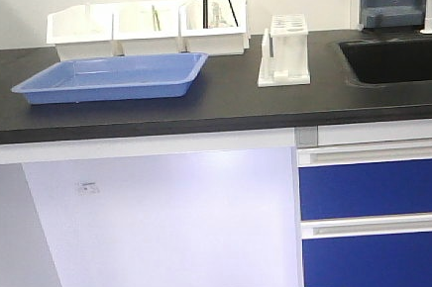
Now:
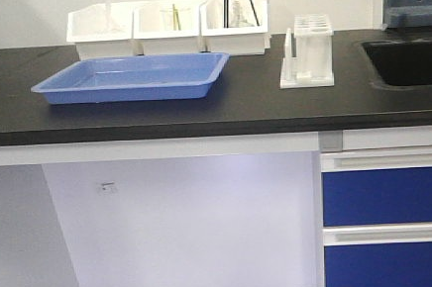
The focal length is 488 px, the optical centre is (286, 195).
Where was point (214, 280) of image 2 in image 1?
[197, 278]
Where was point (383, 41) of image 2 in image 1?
[360, 40]
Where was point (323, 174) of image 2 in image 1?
[299, 169]
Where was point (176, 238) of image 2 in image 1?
[159, 236]
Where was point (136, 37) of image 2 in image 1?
[116, 38]
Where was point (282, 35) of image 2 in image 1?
[261, 35]
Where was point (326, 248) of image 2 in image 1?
[304, 242]
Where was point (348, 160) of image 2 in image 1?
[323, 155]
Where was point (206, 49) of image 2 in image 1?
[186, 50]
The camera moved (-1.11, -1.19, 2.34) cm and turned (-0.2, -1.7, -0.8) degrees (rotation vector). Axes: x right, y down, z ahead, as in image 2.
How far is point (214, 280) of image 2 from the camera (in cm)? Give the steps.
Same point in image 1: (197, 278)
Lens distortion: small
Corrected for the turn = (197, 278) rotated by (0.2, 1.7, 0.8) degrees = (211, 275)
Shift in y = 275 - 280 = -5 px, too small to triangulate
Estimated depth ≈ 135.7 cm
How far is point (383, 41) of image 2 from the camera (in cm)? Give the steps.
Same point in image 1: (360, 40)
Lens distortion: small
Corrected for the turn = (360, 40) rotated by (0.2, 1.7, 0.8) degrees = (377, 38)
Shift in x = 377 - 383 = -6 px, too small to triangulate
Estimated depth ≈ 122.9 cm
